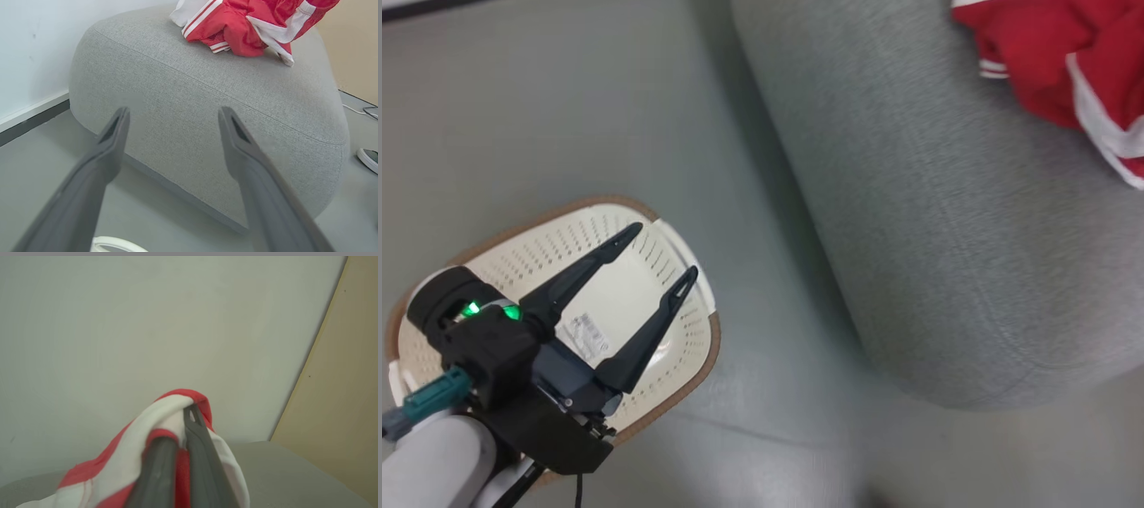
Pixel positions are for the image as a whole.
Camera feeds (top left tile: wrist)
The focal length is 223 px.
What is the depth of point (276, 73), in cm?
40.1
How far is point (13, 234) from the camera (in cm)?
38.6
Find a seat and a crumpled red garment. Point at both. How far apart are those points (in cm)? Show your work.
Seat: pixel (199, 92), depth ≈ 36.2 cm
Crumpled red garment: pixel (218, 21), depth ≈ 36.7 cm
Offset in the image plane ≈ 12.3 cm
Depth offset = 36.7 − 36.2 = 0.5 cm
Distance = √(offset in the image plane² + depth offset²) = √(12.3² + 0.5²) = 12.3 cm
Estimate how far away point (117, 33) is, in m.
0.411
